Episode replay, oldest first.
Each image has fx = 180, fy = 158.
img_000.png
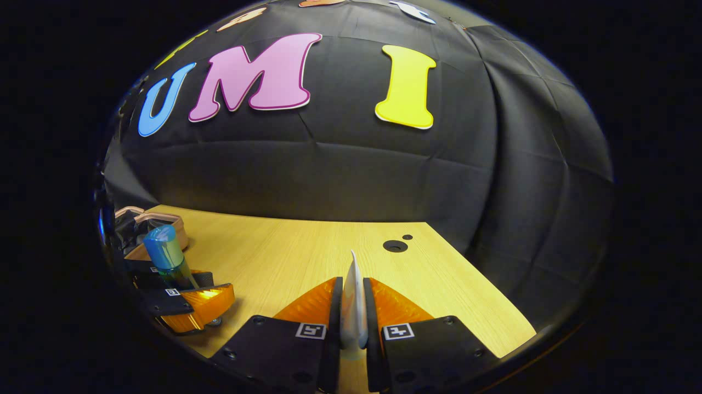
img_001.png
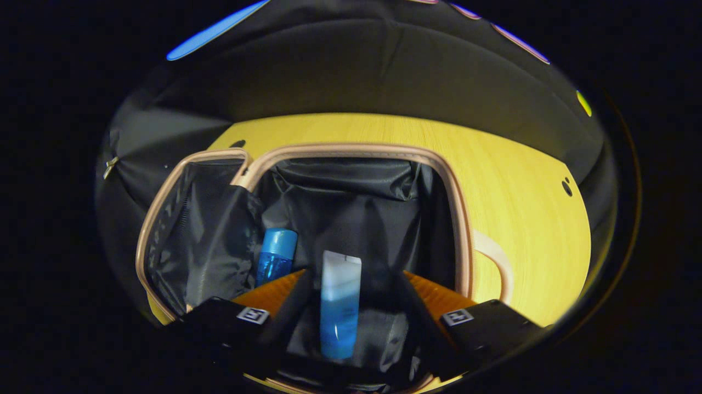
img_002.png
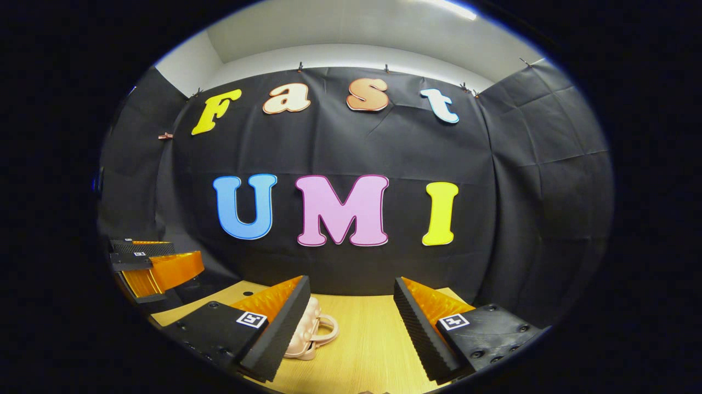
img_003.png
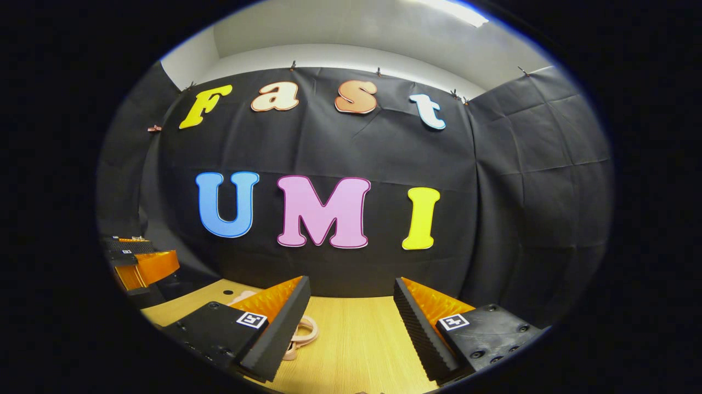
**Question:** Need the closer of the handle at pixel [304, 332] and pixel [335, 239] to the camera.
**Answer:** handle at pixel [304, 332]

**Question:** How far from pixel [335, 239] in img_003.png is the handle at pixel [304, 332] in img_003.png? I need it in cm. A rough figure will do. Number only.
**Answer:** 43

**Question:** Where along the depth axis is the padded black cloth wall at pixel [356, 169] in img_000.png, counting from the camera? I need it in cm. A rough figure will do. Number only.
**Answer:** 43

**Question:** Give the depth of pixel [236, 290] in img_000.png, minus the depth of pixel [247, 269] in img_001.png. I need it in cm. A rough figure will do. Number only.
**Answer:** 3

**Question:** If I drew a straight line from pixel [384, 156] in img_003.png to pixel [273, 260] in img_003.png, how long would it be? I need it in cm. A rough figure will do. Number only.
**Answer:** 68

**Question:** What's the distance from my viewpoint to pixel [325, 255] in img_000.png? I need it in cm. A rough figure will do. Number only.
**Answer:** 33

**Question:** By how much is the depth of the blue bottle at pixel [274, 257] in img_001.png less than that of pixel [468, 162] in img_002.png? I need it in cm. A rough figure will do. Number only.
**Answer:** 53

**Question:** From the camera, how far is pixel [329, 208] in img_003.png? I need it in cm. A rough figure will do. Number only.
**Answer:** 65

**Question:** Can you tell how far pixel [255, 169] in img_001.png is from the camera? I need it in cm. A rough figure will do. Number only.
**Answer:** 19

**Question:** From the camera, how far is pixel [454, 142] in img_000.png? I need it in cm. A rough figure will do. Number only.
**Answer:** 42

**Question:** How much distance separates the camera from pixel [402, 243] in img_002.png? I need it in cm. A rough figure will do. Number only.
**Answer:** 68

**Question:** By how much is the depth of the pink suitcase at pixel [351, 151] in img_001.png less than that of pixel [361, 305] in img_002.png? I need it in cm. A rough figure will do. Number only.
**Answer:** 48

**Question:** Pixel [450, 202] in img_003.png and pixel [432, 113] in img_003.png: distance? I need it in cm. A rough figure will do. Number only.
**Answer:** 56

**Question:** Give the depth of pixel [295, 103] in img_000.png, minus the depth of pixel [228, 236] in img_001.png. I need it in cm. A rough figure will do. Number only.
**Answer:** 18

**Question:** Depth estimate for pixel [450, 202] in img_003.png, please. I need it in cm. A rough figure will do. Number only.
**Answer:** 75

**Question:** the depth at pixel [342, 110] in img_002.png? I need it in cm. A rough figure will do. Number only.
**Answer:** 69

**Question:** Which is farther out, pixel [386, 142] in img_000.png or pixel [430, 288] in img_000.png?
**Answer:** pixel [386, 142] in img_000.png

